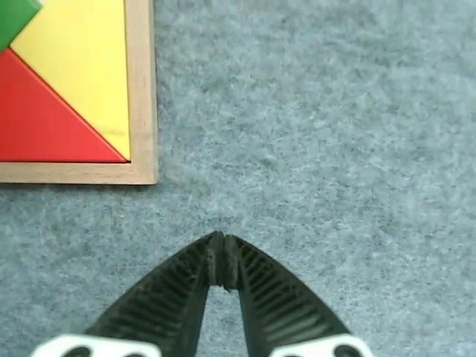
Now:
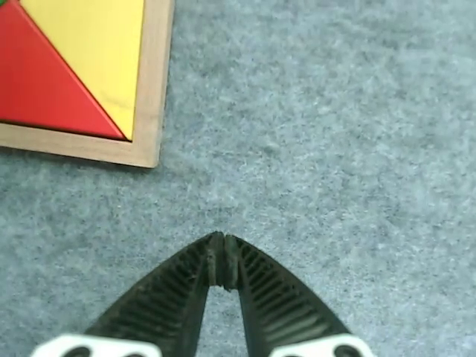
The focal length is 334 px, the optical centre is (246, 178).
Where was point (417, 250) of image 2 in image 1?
[410, 259]
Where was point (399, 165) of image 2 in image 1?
[391, 177]
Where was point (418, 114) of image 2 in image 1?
[409, 128]
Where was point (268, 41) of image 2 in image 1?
[266, 59]
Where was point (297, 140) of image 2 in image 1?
[294, 153]
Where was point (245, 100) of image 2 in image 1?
[244, 114]
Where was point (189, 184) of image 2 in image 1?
[190, 195]
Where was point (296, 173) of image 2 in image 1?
[293, 184]
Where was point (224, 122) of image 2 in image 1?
[223, 135]
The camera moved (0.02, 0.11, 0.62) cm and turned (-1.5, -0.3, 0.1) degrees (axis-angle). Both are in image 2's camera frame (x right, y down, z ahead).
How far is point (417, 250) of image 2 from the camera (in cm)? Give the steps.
Same point in image 1: (410, 259)
Lens distortion: small
Corrected for the turn = (410, 259) rotated by (1.5, 0.3, -0.1) degrees = (411, 250)
Parallax in x = 411 − 417 = -6 px, too small to triangulate
Depth by eye ≈ 16.5 cm
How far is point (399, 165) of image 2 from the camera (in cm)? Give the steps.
Same point in image 1: (391, 177)
Lens distortion: small
Corrected for the turn = (391, 177) rotated by (1.5, 0.3, -0.1) degrees = (393, 168)
Parallax in x = 393 − 399 = -6 px, too small to triangulate
Depth by eye ≈ 15.7 cm
